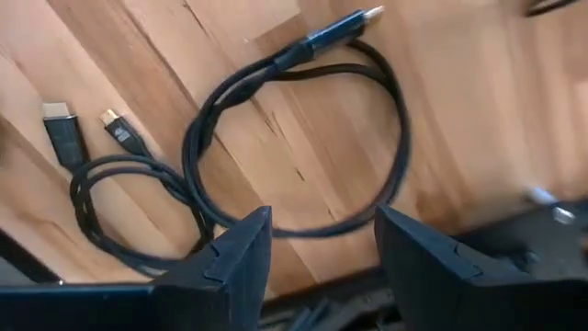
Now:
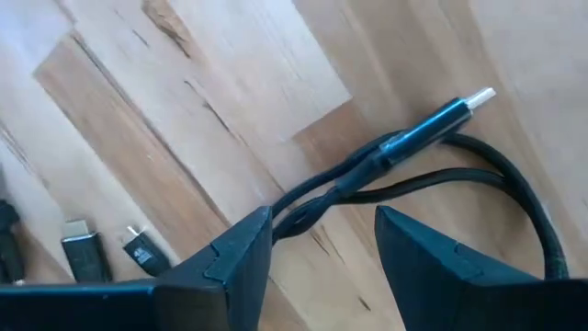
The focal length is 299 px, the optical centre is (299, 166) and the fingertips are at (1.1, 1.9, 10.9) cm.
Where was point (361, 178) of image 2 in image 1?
[292, 59]
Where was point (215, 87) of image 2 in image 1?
out of view
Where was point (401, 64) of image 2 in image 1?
out of view
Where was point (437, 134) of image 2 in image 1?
[344, 32]
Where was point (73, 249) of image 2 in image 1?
[53, 127]
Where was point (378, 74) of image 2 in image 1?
out of view
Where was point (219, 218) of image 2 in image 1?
[188, 101]
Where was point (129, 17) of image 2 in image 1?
out of view
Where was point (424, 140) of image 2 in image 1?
[335, 35]
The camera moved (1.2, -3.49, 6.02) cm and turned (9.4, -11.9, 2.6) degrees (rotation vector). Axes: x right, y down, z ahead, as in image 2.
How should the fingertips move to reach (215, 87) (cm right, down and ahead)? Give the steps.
Match in image 1: out of view, so can't triangulate
Depth by eye ≈ 14.1 cm
Right of the camera = (x - centre x) × depth / focal length = (215 - 299) × 14.1 / 299 = -4.0 cm
Down from the camera = (y - centre y) × depth / focal length = (87 - 166) × 14.1 / 299 = -3.7 cm
From the fingertips = (right, down, depth) - fingertips = (-4.0, -3.7, 14.1) - (1.1, 1.9, 10.9) = (-5.1, -5.6, 3.2) cm
Would the fingertips close on that exact spot? no
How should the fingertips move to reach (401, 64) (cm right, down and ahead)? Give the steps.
Match in image 1: out of view, so can't triangulate
Depth by eye ≈ 12.2 cm
Right of the camera = (x - centre x) × depth / focal length = (401 - 299) × 12.2 / 299 = 4.2 cm
Down from the camera = (y - centre y) × depth / focal length = (64 - 166) × 12.2 / 299 = -4.2 cm
From the fingertips = (right, down, depth) - fingertips = (4.2, -4.2, 12.2) - (1.1, 1.9, 10.9) = (3.1, -6.1, 1.3) cm
Would the fingertips close on that exact spot? no
